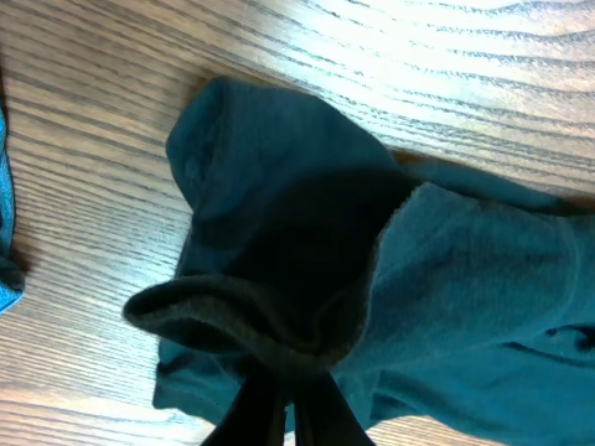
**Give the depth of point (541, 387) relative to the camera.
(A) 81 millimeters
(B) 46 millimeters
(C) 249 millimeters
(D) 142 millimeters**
(C) 249 millimeters

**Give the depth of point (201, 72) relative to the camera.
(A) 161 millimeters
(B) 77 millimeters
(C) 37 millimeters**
(A) 161 millimeters

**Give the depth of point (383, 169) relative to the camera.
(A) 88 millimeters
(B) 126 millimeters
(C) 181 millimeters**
(C) 181 millimeters

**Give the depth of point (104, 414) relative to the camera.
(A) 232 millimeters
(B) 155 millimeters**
(A) 232 millimeters

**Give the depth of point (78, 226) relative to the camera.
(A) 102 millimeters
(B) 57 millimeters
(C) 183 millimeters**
(C) 183 millimeters

